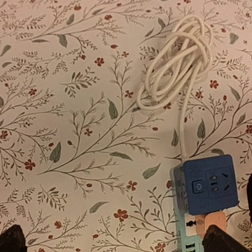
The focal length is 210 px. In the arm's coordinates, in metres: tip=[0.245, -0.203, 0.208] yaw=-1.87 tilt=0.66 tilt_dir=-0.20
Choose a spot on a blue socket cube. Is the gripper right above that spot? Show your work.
Blue socket cube: at (211, 184)
Going straight down, the gripper lands at: (125, 201)
Error right in the picture ≈ 0.094 m
Error up in the picture ≈ 0.024 m
Picture right, in the arm's axes = (cos(yaw), sin(yaw)) = (cos(-1.87), sin(-1.87)) = (-0.295, -0.956)
Picture up, in the arm's axes = (-sin(yaw), cos(yaw)) = (0.956, -0.295)
Move = error right × picture right + error up × picture up = 0.094 × (-0.295, -0.956) + 0.024 × (0.956, -0.295) = (-0.005, -0.097) m
Target = tip + move = (0.245, -0.203) + (-0.005, -0.097) = (0.240, -0.300) m
Distance to move = √((-0.005)² + (-0.097)²) = 0.097 m
Lined up (within 0.02 m)? 0.097 ≥ 0.02, so no
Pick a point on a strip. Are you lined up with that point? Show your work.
Strip: at (189, 250)
Going straight down, the gripper lands at: (125, 201)
Error right in the picture ≈ 0.089 m
Error up in the picture ≈ -0.070 m
Picture right, in the arm's axes = (cos(yaw), sin(yaw)) = (cos(-1.87), sin(-1.87)) = (-0.295, -0.956)
Picture up, in the arm's axes = (-sin(yaw), cos(yaw)) = (0.956, -0.295)
Move = error right × picture right + error up × picture up = 0.089 × (-0.295, -0.956) + (-0.070) × (0.956, -0.295) = (-0.093, -0.064) m
Target = tip + move = (0.245, -0.203) + (-0.093, -0.064) = (0.152, -0.267) m
Distance to move = √((-0.093)² + (-0.064)²) = 0.113 m
Lined up (within 0.02 m)? 0.113 ≥ 0.02, so no
